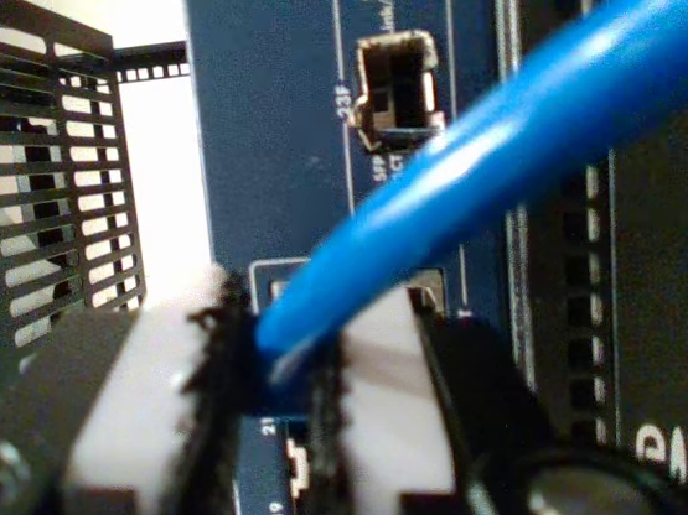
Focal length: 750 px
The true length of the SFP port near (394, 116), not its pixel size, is 1.7cm.
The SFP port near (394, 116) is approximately 1.1cm in width.
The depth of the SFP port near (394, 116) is 11.6cm.
